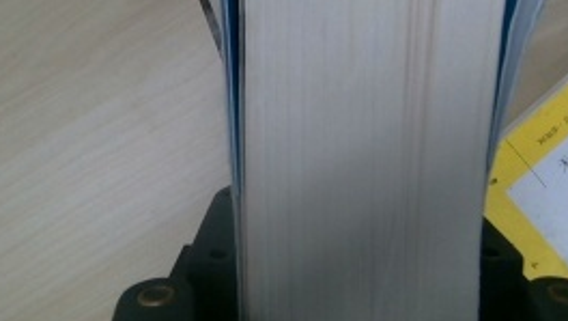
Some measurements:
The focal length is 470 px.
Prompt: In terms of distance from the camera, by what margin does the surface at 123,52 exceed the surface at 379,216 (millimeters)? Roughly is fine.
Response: 238mm

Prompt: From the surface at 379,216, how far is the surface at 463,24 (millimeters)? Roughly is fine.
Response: 29mm

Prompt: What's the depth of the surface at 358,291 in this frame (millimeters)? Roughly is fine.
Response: 67mm

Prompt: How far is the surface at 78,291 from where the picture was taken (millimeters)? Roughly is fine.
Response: 296mm

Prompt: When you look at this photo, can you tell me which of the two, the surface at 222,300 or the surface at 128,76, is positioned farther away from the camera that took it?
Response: the surface at 128,76

